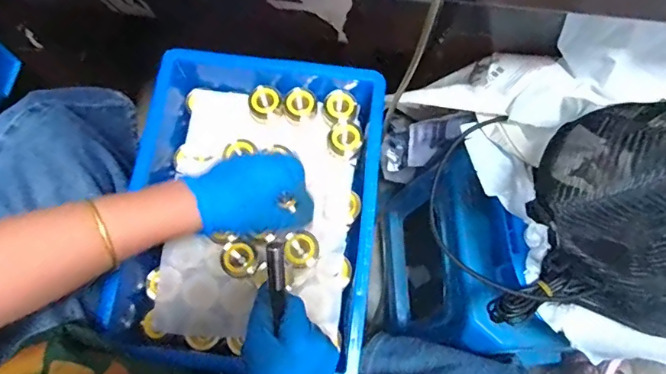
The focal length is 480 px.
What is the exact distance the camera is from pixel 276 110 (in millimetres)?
571

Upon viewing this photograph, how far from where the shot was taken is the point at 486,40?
565 millimetres

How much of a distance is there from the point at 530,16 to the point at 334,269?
0.360 metres

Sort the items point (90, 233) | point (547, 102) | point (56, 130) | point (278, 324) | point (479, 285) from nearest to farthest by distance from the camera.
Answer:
point (90, 233), point (278, 324), point (56, 130), point (547, 102), point (479, 285)

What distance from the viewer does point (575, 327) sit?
492mm

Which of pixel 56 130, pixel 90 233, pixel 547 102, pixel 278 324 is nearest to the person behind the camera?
pixel 90 233

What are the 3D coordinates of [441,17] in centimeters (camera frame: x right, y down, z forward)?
(13.0, -20.3, 56.3)

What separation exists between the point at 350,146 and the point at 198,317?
25.7 cm

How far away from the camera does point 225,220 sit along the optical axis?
1.319ft

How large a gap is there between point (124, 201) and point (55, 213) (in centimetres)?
4.7

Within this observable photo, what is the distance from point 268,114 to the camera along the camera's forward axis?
57.6cm

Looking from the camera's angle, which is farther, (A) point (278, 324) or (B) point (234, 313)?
(B) point (234, 313)

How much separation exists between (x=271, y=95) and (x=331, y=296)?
0.812ft

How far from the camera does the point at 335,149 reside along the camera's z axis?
1.856 ft

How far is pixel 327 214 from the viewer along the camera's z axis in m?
0.555

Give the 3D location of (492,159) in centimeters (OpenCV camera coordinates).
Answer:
(17.7, -3.0, 52.7)

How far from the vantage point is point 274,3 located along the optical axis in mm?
567

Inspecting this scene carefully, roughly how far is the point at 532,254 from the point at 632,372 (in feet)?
1.542

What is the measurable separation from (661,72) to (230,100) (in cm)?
49.1

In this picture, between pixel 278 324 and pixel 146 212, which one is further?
pixel 278 324

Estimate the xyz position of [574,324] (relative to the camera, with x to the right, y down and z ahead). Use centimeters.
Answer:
(24.7, 14.1, 49.1)

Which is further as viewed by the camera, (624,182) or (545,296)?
(545,296)

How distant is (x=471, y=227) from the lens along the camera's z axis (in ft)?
2.106
